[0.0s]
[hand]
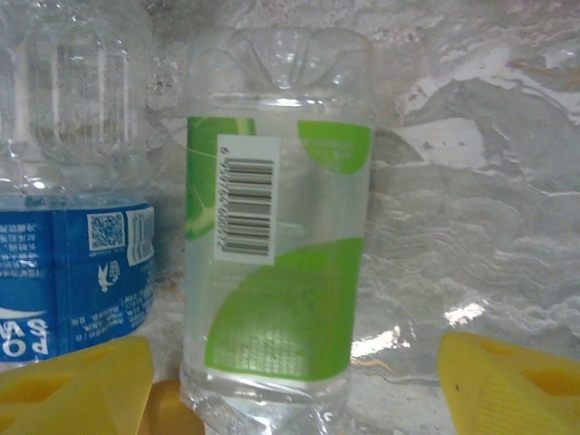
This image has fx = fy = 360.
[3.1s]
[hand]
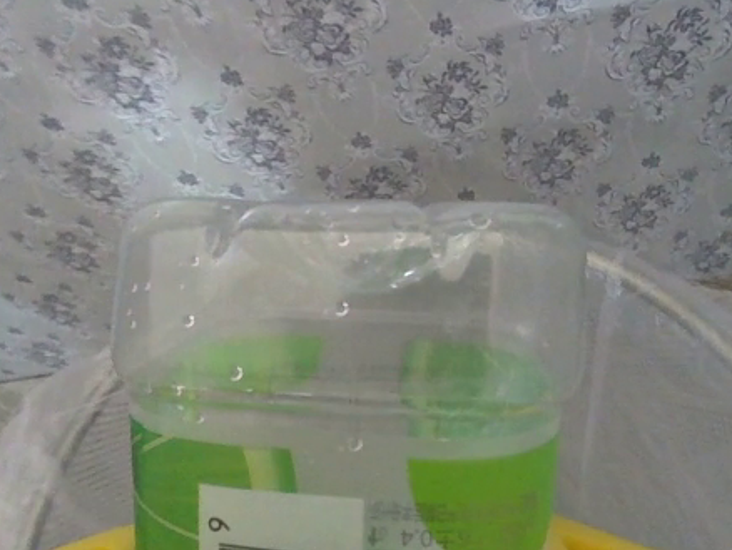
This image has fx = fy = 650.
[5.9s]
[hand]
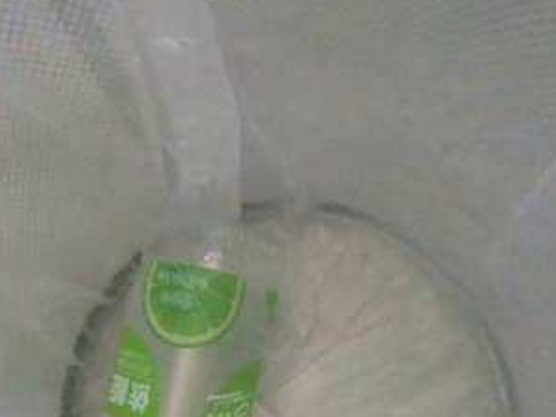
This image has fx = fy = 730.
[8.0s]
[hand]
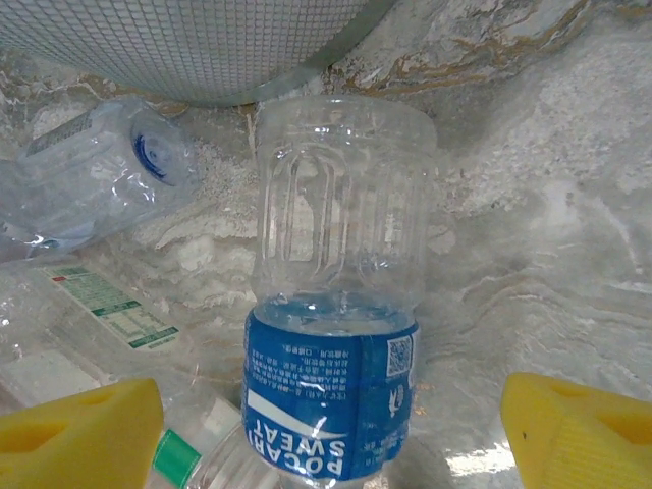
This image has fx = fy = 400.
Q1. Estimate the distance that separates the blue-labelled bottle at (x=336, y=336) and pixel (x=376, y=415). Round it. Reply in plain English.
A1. Around 0.03 m, point to point.

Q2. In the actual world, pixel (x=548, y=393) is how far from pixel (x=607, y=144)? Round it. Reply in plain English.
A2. They're about 0.11 m apart.

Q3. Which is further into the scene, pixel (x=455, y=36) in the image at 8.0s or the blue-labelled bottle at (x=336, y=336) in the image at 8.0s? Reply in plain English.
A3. Farther: pixel (x=455, y=36) in the image at 8.0s

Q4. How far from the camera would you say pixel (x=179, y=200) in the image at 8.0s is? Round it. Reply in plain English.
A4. It's about 0.20 m away.

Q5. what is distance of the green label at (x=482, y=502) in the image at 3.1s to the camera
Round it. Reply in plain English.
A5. Approximately 0.07 m.

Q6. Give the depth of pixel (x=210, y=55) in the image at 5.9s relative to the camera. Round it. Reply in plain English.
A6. Pixel (x=210, y=55) in the image at 5.9s sits about 0.22 m away.

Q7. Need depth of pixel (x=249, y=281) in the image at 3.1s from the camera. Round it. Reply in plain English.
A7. 0.07 m or so.

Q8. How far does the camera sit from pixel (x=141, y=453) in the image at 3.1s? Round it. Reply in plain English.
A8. Somewhere near 0.07 m.

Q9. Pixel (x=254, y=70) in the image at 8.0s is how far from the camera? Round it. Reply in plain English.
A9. 0.16 m, roughly.

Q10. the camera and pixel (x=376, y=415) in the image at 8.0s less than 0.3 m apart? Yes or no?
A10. yes

